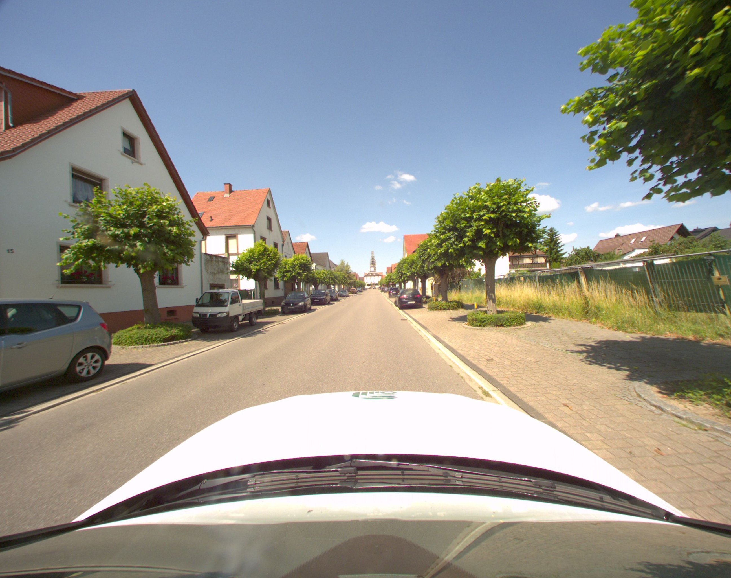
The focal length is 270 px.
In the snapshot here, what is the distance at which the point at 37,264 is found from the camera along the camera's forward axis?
28.4 feet

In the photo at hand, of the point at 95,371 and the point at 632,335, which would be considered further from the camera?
the point at 632,335

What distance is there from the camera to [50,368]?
4.67 metres

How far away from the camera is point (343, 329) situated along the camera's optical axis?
1050 cm

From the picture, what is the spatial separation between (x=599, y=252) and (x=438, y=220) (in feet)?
187

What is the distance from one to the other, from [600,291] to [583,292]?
25.7 inches

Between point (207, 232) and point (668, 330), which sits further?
point (207, 232)

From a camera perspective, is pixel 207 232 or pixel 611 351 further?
pixel 207 232

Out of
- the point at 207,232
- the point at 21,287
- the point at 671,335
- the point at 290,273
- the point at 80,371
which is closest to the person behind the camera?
the point at 80,371

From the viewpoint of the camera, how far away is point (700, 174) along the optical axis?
2.64m

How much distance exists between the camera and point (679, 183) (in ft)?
10.00

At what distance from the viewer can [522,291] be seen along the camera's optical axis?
13.8m

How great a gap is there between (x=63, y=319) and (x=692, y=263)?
46391 mm

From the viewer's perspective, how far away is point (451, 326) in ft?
33.3

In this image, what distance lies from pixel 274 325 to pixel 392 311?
817cm

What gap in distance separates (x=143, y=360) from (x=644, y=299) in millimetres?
13725

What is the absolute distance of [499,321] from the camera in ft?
29.8

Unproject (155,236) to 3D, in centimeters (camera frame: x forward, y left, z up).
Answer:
(819, 644, 150)

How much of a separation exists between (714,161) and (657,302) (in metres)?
7.52

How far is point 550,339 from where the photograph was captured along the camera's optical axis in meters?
6.98

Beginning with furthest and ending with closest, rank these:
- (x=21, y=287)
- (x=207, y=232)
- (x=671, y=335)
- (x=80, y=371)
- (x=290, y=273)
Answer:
1. (x=290, y=273)
2. (x=207, y=232)
3. (x=21, y=287)
4. (x=671, y=335)
5. (x=80, y=371)

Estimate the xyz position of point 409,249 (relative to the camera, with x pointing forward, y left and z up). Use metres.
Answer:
(57.27, -8.16, 7.76)

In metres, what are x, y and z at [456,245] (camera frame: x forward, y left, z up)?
(9.64, -3.02, 1.47)
